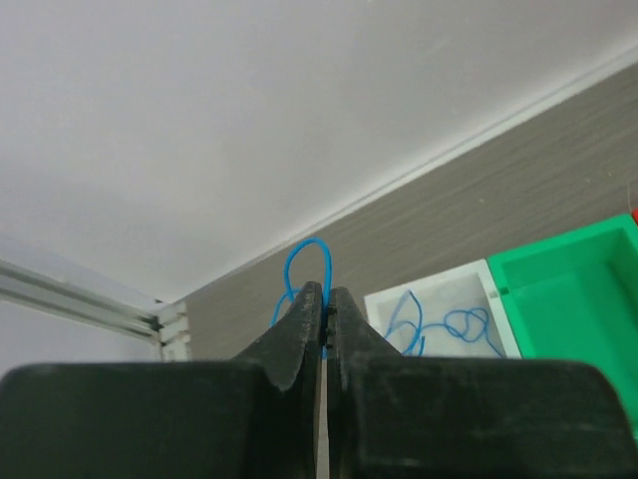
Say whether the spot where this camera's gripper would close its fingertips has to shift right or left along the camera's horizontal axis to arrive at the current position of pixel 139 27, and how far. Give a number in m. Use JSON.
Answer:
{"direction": "left", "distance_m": 0.141}

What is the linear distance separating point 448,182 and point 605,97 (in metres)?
0.20

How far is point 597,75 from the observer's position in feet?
1.62

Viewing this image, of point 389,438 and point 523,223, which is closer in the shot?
point 389,438

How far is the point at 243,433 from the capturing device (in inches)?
1.36

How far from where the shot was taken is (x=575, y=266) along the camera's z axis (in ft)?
1.34

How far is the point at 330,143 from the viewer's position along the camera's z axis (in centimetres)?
48.6

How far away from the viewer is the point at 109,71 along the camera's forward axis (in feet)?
1.17

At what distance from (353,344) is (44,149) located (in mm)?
410

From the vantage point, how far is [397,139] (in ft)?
1.67

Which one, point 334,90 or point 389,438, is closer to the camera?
point 389,438

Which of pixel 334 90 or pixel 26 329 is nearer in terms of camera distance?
pixel 334 90

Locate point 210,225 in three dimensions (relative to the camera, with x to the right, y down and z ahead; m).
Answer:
(-0.133, -0.018, 0.537)

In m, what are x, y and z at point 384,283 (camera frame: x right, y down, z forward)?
(0.077, 0.052, 0.507)

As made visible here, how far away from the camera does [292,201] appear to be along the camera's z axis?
54.5 centimetres

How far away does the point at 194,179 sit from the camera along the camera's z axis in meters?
0.47

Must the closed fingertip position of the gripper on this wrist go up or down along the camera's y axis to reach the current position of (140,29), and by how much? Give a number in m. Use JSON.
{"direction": "up", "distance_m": 0.182}

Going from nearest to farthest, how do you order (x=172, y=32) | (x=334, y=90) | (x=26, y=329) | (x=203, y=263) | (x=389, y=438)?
(x=389, y=438), (x=172, y=32), (x=334, y=90), (x=26, y=329), (x=203, y=263)

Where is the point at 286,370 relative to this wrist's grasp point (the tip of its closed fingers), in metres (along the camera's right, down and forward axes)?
(-0.007, 0.004, -0.073)

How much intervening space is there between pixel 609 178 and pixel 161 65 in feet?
1.49

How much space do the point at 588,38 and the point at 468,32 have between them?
0.16 meters

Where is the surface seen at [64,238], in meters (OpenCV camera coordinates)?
(-0.285, -0.002, 0.486)

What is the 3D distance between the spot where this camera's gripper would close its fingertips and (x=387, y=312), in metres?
0.29

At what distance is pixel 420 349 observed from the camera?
0.45 meters

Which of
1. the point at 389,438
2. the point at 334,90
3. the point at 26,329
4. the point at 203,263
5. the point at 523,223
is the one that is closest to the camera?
the point at 389,438

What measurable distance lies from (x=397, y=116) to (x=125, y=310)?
46.0 cm

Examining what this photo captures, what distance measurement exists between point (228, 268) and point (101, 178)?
0.752ft
